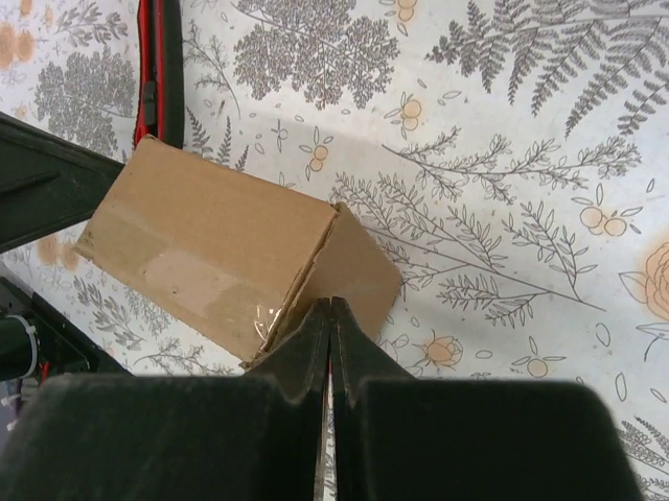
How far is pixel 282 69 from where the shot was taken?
263mm

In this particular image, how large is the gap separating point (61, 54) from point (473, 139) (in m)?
0.391

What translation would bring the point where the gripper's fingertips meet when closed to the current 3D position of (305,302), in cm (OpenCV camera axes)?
(-0.8, -0.3, -1.0)

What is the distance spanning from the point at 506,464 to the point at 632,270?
19.3cm

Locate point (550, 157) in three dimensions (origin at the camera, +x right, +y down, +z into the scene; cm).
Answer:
(10.2, -4.7, 19.4)

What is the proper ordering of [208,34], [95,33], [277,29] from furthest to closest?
[95,33]
[208,34]
[277,29]

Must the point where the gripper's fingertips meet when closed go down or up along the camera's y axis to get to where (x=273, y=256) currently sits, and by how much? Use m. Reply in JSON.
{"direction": "up", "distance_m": 0.019}

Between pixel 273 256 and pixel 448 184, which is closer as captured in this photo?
pixel 273 256

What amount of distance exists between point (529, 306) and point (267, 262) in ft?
0.445

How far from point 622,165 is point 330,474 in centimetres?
18.2

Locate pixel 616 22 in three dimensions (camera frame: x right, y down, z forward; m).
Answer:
(0.124, -0.102, 0.179)

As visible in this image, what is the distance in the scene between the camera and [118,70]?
0.341 meters

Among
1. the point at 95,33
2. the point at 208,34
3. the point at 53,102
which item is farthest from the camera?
the point at 53,102

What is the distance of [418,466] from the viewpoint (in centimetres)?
2.9

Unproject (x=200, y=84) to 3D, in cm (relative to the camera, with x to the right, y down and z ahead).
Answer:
(-9.8, -12.5, 29.8)

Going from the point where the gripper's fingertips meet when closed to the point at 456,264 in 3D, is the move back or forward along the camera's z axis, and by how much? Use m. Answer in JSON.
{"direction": "forward", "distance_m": 0.069}

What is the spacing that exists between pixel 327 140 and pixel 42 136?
0.475ft

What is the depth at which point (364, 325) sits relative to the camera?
0.669 ft

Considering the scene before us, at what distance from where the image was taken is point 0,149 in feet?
0.556

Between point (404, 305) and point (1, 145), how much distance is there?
20.3 cm

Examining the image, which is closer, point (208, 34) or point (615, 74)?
point (615, 74)

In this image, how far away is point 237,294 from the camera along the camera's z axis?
0.141 meters

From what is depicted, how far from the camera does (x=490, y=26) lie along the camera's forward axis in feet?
0.666

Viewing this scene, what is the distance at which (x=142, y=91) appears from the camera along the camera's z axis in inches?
11.85

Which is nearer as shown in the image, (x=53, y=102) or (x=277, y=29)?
(x=277, y=29)

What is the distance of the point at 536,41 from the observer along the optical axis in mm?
194

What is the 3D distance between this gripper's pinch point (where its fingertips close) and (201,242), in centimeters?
5.4
